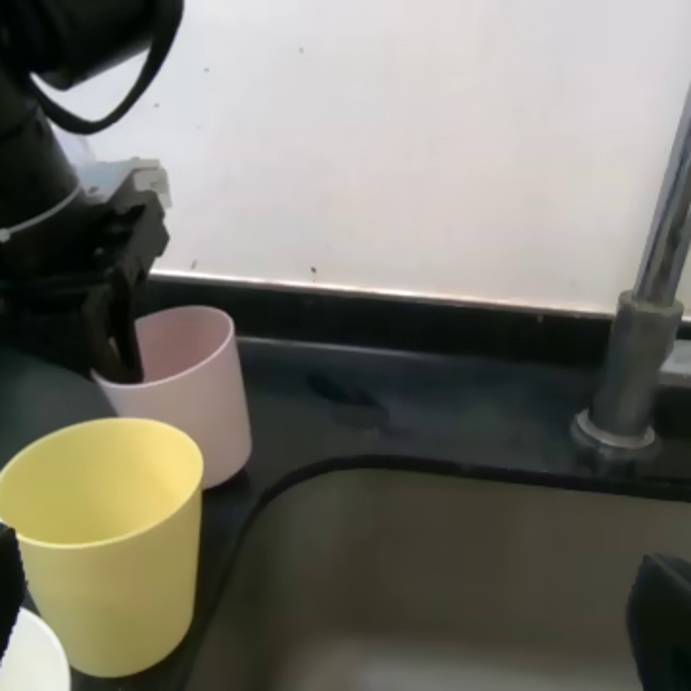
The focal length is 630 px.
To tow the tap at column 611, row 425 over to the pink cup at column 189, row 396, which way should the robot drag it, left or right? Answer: left
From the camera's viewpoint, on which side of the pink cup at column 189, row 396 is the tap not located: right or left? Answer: left
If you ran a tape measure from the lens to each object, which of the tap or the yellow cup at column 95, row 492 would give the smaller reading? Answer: the yellow cup
